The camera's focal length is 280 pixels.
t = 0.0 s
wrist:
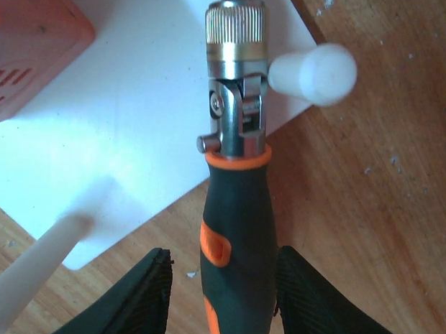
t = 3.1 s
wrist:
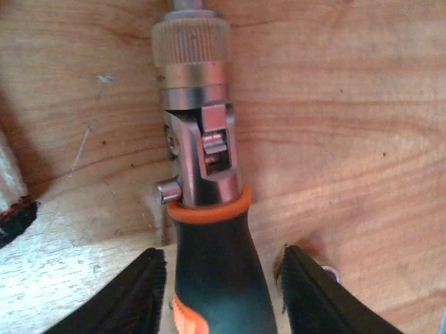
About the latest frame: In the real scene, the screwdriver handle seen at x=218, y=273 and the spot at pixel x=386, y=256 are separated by 11.8 cm, point to point.
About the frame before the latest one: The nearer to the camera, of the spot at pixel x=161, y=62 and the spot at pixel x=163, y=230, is the spot at pixel x=161, y=62.
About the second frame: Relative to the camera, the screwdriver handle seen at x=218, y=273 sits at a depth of 8.3 cm.
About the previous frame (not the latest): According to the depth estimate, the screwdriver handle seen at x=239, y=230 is 11.2 cm from the camera.
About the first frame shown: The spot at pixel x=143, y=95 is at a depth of 11.8 cm.
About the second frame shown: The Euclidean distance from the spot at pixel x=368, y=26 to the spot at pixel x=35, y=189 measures 12.8 cm.
